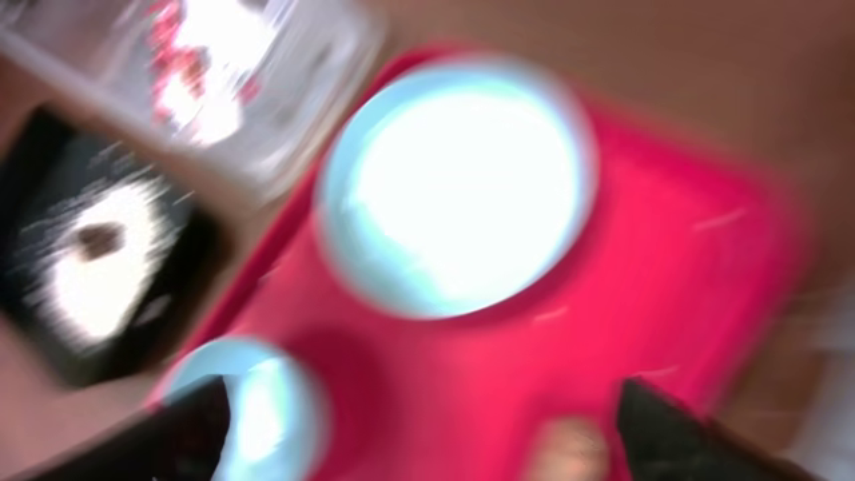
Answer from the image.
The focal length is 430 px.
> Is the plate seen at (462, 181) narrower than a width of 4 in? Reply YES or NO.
NO.
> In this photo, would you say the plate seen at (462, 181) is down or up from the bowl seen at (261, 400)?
Up.
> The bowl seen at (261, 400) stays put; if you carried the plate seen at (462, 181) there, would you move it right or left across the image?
Left.
